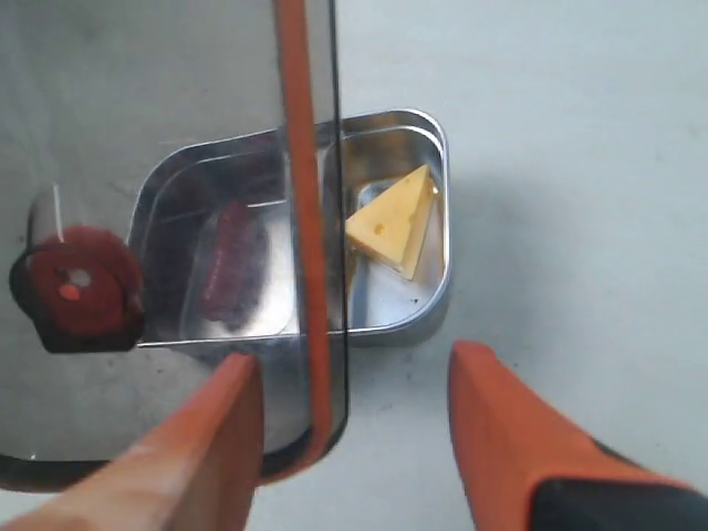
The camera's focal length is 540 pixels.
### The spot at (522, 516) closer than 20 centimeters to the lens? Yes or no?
Yes

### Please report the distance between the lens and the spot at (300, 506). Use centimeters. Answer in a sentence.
Looking through the camera, the spot at (300, 506) is about 31.0 centimeters away.

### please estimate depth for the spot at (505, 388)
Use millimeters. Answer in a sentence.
The z-distance from the camera to the spot at (505, 388) is 94 millimeters.

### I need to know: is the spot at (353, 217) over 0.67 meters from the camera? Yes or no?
No

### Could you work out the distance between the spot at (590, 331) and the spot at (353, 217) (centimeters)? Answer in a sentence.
The actual distance between the spot at (590, 331) and the spot at (353, 217) is close to 15.4 centimeters.

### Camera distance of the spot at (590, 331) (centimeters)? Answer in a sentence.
Measured from the camera, the spot at (590, 331) is 30.6 centimeters away.

